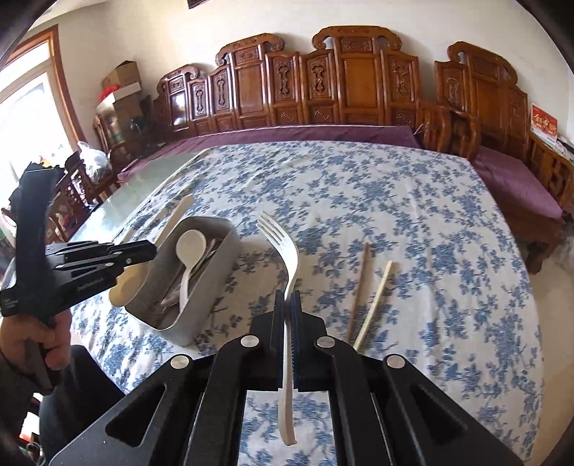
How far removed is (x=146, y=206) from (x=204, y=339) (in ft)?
1.637

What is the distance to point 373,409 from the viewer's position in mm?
44

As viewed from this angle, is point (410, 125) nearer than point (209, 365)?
No

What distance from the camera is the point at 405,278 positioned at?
279 mm

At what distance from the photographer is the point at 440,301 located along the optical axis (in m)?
0.239

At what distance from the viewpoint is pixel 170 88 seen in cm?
141.6

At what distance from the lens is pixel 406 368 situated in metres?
0.058

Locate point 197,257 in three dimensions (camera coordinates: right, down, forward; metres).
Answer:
(-0.146, 0.040, 0.341)

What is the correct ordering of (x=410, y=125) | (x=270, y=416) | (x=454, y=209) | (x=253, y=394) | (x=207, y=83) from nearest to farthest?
(x=270, y=416) < (x=253, y=394) < (x=454, y=209) < (x=410, y=125) < (x=207, y=83)

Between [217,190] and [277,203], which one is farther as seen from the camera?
[217,190]

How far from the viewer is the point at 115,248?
17.4 cm

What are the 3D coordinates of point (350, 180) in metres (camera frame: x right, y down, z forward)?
(0.145, -0.121, 0.486)

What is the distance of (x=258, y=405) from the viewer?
0.190m

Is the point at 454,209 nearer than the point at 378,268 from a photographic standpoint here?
No

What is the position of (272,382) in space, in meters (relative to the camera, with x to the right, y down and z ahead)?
(-0.005, 0.052, 0.065)

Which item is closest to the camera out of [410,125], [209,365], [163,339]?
[209,365]

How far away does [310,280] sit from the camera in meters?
0.308

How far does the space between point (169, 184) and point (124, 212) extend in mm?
187

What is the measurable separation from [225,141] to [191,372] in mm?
1375

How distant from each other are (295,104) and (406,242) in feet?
3.961

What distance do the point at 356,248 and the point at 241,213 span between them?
0.794ft

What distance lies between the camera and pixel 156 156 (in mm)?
1404

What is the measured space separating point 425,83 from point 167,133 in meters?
2.026
